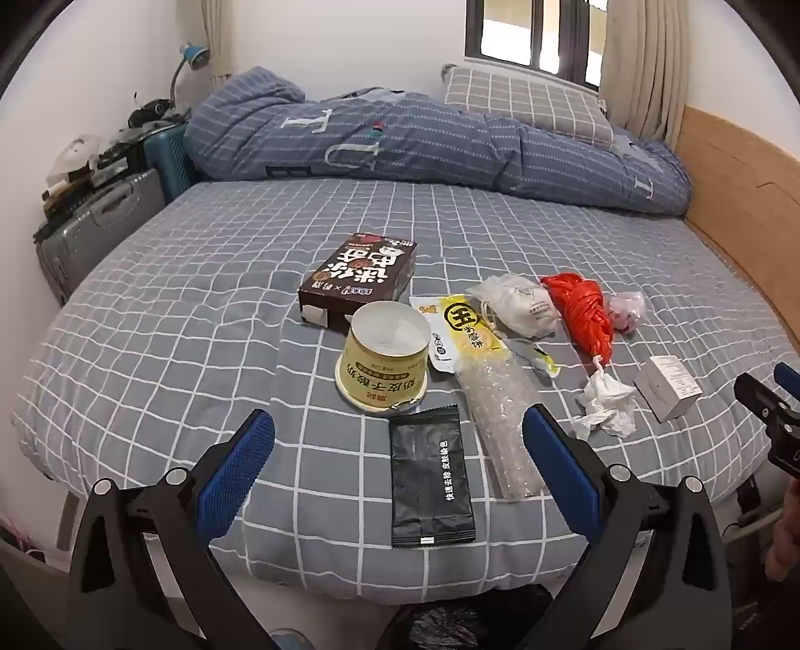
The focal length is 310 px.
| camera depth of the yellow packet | 340 mm |
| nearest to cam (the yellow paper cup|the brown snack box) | the yellow paper cup |
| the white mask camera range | 326 mm |
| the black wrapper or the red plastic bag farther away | the red plastic bag |
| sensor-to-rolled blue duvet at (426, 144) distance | 697 mm |
